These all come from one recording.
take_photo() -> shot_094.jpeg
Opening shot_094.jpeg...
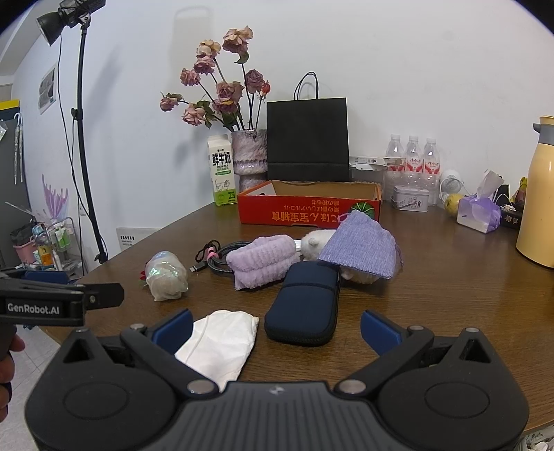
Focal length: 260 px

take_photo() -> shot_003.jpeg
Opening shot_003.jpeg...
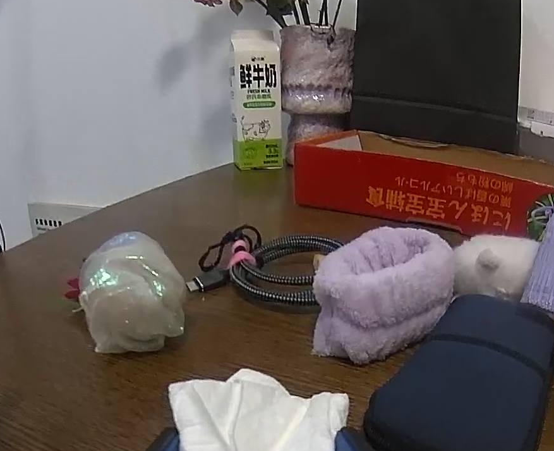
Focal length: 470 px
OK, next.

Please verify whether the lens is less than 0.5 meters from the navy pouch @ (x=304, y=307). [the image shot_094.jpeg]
Yes.
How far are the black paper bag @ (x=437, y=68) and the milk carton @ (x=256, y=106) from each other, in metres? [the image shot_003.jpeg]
About 0.281 meters.
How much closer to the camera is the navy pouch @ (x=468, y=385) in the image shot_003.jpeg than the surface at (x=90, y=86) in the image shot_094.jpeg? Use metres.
0.776 meters.
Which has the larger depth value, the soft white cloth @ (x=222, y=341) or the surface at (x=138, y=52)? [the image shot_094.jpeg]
The surface at (x=138, y=52).
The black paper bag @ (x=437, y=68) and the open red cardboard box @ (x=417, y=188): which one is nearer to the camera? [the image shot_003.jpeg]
The open red cardboard box.
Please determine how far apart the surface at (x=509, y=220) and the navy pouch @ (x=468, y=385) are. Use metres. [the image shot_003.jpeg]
About 0.304 meters.
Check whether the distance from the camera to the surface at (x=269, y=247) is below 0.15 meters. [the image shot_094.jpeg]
No.
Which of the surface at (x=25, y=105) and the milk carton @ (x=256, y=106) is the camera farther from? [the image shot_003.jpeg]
The surface at (x=25, y=105).
